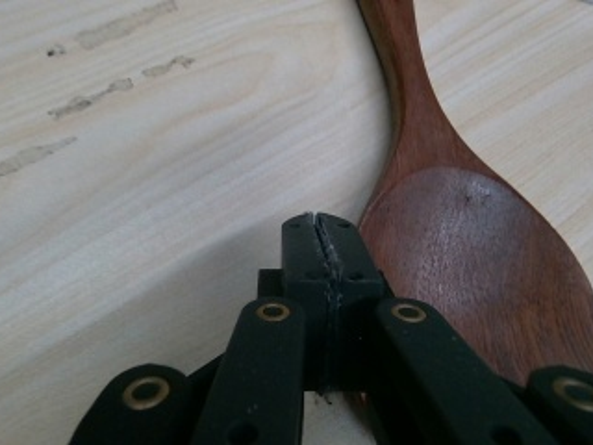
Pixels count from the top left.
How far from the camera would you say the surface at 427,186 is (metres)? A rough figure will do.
0.12 metres
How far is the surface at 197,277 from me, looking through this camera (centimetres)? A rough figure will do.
12 centimetres
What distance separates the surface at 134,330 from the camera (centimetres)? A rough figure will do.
11 centimetres
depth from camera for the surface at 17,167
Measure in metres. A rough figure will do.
0.12 metres
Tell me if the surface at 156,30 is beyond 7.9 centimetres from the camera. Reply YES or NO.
YES
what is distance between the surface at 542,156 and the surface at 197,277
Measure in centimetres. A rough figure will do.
13 centimetres
